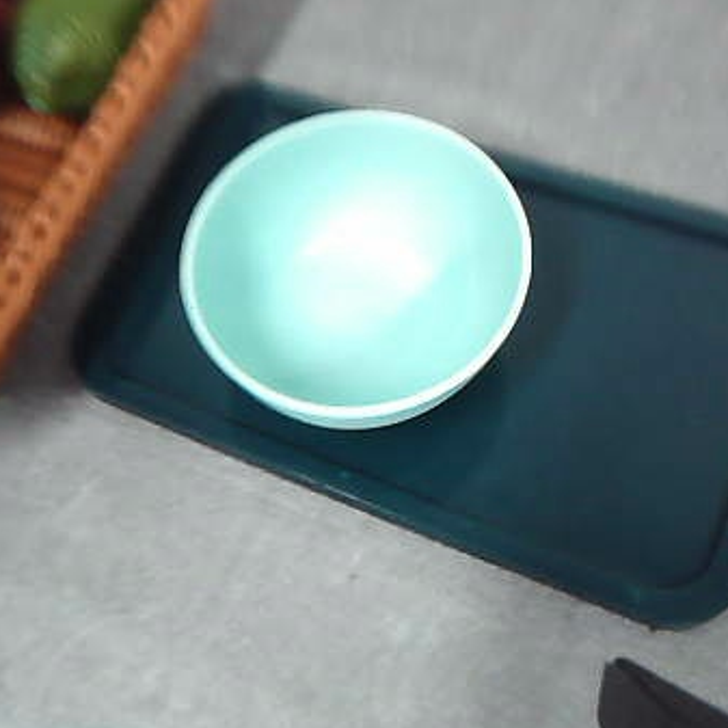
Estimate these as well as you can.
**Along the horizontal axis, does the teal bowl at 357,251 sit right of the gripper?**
yes

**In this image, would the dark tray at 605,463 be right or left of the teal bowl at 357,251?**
right

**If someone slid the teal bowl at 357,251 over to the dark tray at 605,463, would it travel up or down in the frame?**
down

